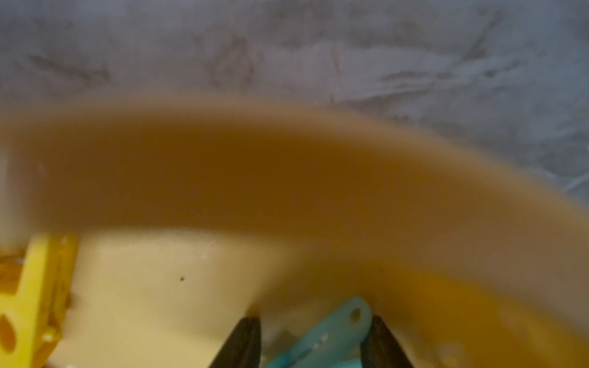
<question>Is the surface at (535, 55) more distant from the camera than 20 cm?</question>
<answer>No</answer>
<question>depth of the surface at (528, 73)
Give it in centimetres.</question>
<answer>7 cm</answer>
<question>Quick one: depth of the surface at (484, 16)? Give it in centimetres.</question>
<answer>7 cm</answer>
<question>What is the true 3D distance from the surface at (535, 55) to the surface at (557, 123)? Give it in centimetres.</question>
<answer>2 cm</answer>
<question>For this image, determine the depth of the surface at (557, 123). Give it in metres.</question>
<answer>0.08 m</answer>
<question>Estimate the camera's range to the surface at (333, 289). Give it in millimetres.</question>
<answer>95 mm</answer>
